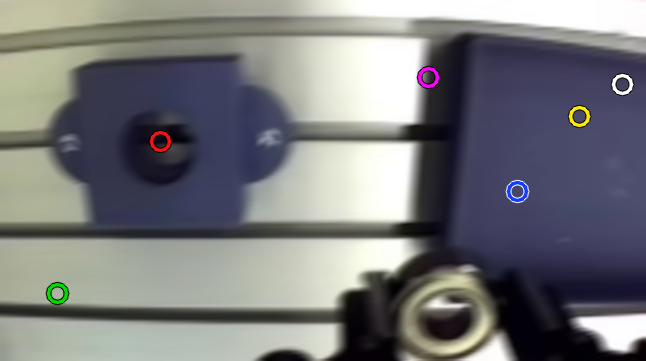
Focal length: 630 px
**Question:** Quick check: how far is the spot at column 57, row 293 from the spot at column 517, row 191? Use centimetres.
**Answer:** 25.1 centimeters.

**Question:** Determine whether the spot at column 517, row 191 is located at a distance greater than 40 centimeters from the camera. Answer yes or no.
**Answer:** No.

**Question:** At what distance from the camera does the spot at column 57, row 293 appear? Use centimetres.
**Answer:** 32.2 centimeters.

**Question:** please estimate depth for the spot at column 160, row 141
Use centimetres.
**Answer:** 28.9 centimeters.

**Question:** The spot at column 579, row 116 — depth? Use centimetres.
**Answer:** 28.7 centimeters.

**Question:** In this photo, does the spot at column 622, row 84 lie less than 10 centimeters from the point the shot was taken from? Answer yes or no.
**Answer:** No.

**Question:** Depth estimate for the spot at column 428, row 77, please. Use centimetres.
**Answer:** 28.8 centimeters.

